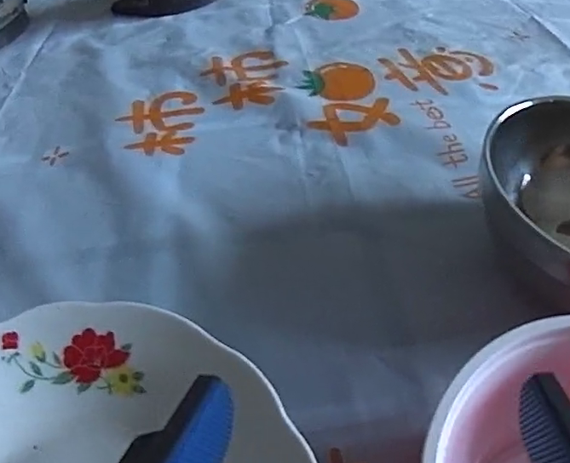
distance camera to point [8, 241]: 0.283m
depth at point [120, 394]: 0.182m
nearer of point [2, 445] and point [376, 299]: point [2, 445]
